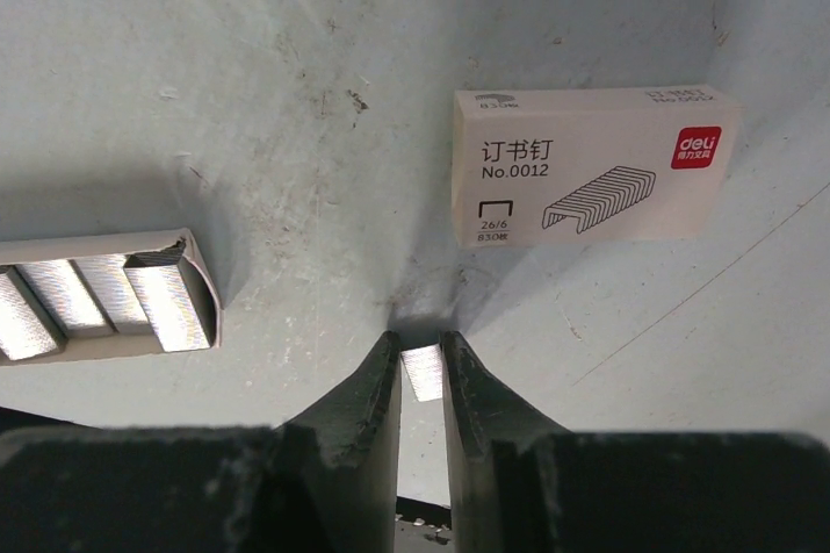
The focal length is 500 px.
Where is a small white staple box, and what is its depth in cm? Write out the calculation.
Pixel: (594, 165)
Edge pixels: (595, 89), (599, 242)
Size in pixels = √((599 − 595)² + (242 − 89)²) = 153 px
Physical size ≈ 3.1 cm
Distance = focal length × physical size ÷ size in pixels = 500 × 3.1 ÷ 153 = 10.1 cm
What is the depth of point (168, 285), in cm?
11.4
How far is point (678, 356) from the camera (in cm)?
16.6
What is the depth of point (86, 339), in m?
0.13
